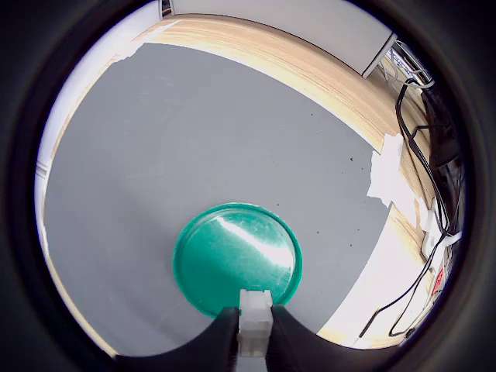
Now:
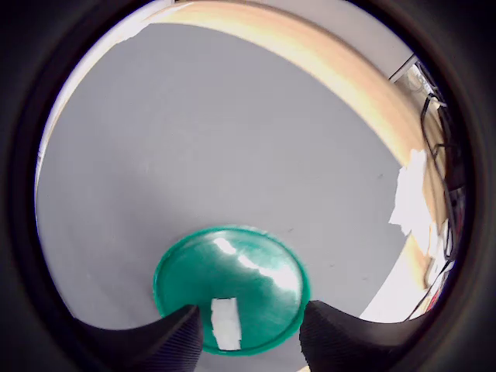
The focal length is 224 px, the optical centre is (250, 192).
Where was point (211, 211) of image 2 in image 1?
[217, 196]
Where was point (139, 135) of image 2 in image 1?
[154, 144]
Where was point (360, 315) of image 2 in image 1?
[355, 282]
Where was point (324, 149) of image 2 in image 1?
[299, 142]
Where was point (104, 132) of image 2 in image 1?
[121, 144]
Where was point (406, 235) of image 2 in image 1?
[388, 207]
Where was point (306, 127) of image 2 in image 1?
[283, 127]
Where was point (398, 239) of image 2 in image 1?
[380, 211]
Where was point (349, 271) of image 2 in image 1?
[334, 239]
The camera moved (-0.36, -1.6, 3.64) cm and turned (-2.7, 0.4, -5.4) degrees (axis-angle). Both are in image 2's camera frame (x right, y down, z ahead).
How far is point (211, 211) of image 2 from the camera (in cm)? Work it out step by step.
In image 1: (217, 196)
Lens distortion: small
With the camera's turn undone = (217, 196) rotated by (2.7, -0.4, 5.4) degrees = (216, 182)
Shift in y = 182 − 211 = -29 px
Pixels from centre = 182 − 192 = -10 px
Depth = (focal length × move down − pixels from centre × move ahead) ÷ shift = (224 × (-1.6) − (-10) × 3.64) ÷ (-29) = (-358.4 − (-36.4)) ÷ (-29) = -322 ÷ (-29) = 11.1 cm
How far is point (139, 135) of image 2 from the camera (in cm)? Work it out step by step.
In image 1: (154, 144)
Lens distortion: too large to triangulate
Estimated depth ≈ 11.1 cm
